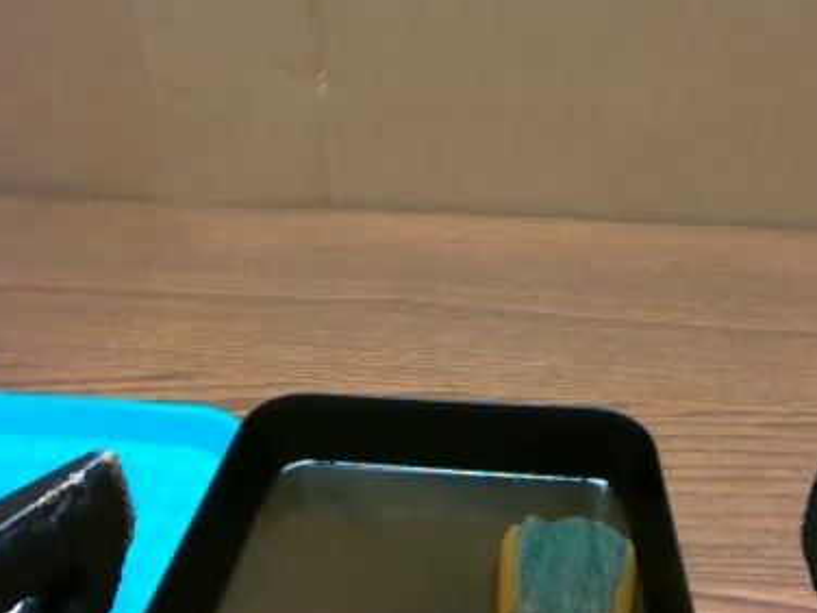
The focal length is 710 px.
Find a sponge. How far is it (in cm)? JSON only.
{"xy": [568, 557], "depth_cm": 26.9}
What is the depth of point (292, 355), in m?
0.447
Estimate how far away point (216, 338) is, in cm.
46.1
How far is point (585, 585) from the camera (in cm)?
25.9
